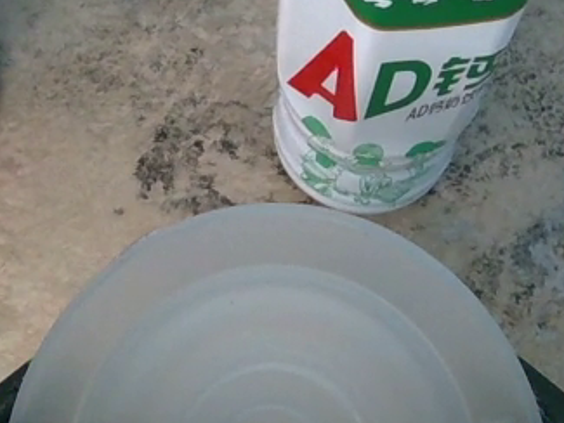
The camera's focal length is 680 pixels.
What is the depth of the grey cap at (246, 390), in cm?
7.7
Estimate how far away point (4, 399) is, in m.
0.076
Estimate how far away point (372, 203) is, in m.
0.239
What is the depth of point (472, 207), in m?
0.257
